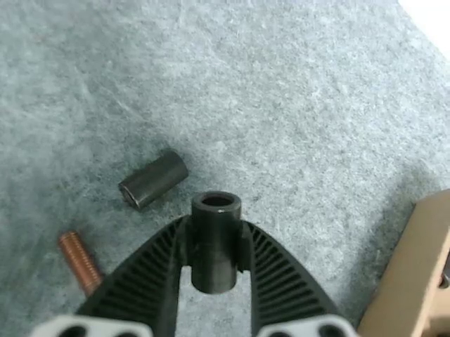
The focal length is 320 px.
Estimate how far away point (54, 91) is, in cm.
17.3
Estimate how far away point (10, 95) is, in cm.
16.4
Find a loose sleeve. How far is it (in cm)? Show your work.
Pixel: (153, 179)
Edge pixels: (125, 199), (182, 159)
Span in the image = √((182 - 125)² + (199 - 159)²) = 70 px
Actual span ≈ 3.6 cm
Distance = focal length · actual span / span in the image = 320 · 3.6 / 70 = 16.5 cm
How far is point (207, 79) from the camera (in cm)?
21.3
